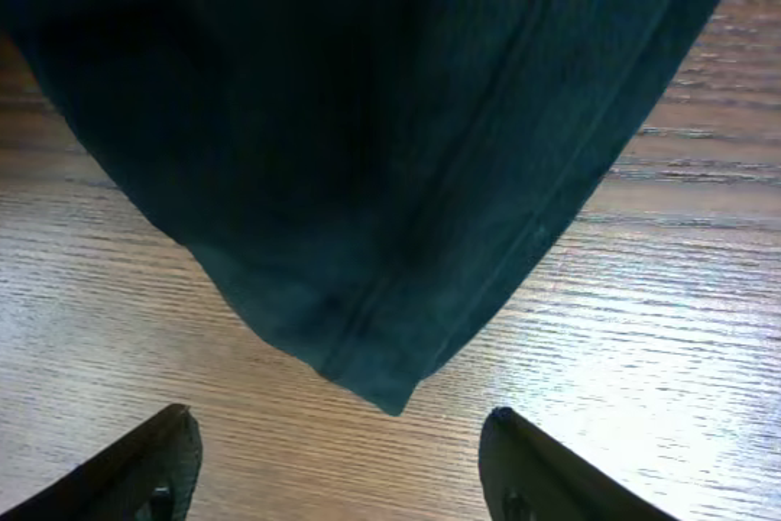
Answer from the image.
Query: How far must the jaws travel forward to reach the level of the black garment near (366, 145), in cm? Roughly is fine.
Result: 4 centimetres
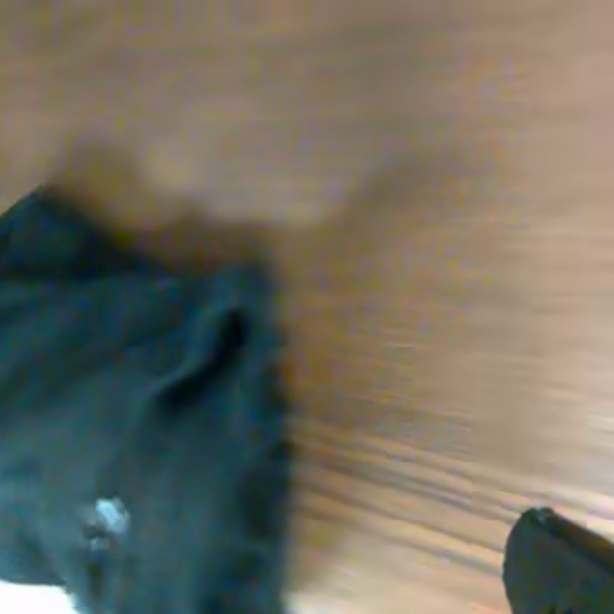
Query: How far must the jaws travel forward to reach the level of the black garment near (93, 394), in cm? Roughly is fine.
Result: 9 centimetres
